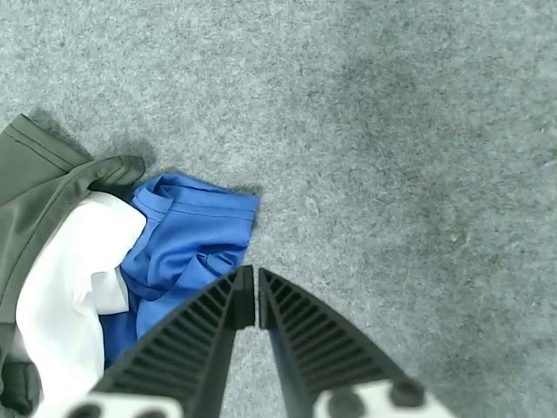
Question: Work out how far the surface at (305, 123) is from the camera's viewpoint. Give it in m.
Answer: About 0.279 m.

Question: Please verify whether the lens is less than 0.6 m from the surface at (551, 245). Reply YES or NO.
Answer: YES.

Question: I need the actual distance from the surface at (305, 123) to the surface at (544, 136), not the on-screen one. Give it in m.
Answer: About 0.158 m.

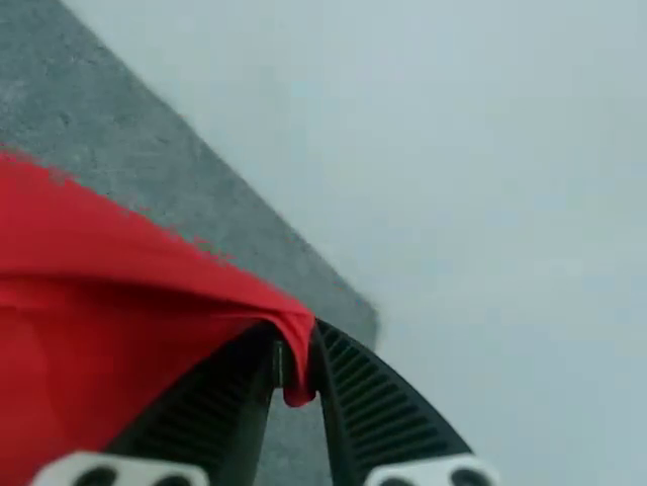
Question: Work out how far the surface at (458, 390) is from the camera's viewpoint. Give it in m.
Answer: About 0.581 m.

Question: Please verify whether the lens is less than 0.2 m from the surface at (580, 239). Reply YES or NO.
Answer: NO.

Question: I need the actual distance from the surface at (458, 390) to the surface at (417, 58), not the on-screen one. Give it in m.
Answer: About 0.405 m.

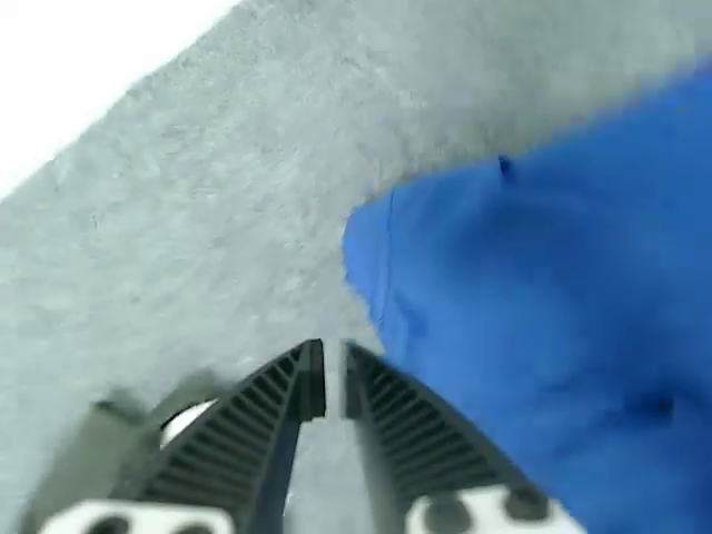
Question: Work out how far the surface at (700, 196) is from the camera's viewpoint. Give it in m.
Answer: About 0.214 m.

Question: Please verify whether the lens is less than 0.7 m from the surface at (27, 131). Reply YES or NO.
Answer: YES.

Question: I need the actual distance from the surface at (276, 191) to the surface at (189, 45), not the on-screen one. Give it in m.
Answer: About 0.120 m.

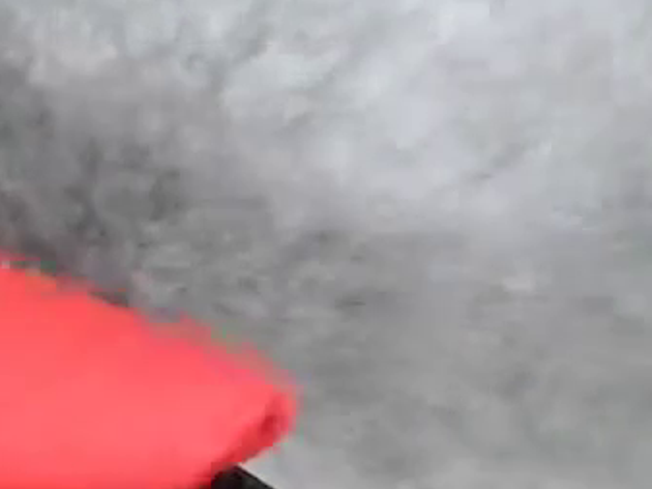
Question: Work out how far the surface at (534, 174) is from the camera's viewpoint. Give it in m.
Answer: About 0.140 m.

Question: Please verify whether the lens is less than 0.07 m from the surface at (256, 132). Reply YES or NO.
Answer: NO.

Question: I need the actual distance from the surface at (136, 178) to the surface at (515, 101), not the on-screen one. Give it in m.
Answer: About 0.058 m.

